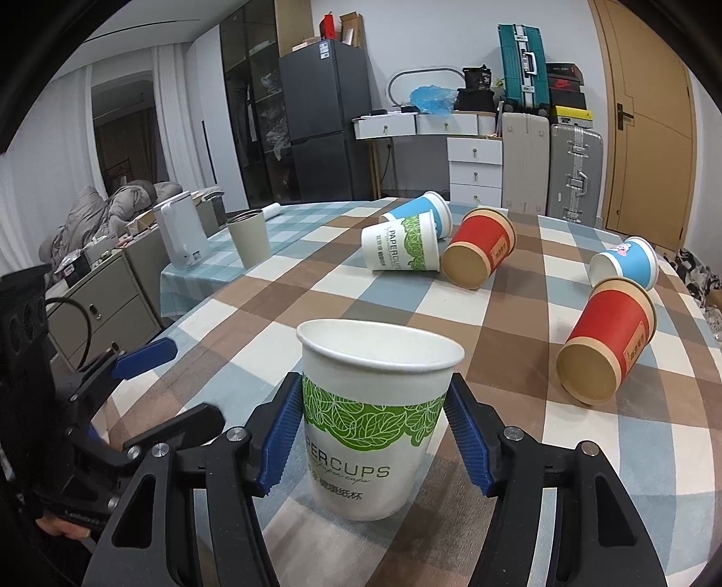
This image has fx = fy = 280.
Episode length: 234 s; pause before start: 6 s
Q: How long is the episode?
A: The episode is 234 s long.
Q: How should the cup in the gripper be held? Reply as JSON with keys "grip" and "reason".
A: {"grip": "gentle, from both sides", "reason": "thin walls can be crushed"}
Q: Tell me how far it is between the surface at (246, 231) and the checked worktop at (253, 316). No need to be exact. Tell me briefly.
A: roughly 339mm
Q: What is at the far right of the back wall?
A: A wooden door
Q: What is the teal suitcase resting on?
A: The teal suitcase is on top of a light-coloured upright suitcase.
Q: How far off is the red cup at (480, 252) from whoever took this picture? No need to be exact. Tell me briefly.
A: Estimated at 269mm.
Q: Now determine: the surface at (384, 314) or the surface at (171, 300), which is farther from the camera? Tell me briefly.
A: Farther: the surface at (171, 300)
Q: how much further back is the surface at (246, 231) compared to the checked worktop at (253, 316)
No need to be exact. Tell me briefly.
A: 249mm more distance.
